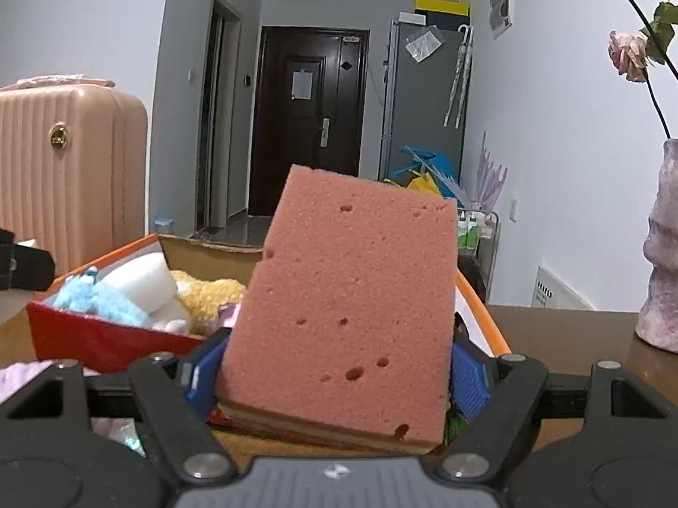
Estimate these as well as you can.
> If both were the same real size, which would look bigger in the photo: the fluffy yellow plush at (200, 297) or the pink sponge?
The pink sponge.
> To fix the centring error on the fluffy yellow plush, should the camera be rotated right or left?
Left.
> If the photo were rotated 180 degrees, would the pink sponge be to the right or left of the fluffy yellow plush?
Left.
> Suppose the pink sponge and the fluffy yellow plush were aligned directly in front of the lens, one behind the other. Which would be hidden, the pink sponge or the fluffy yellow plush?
The fluffy yellow plush.
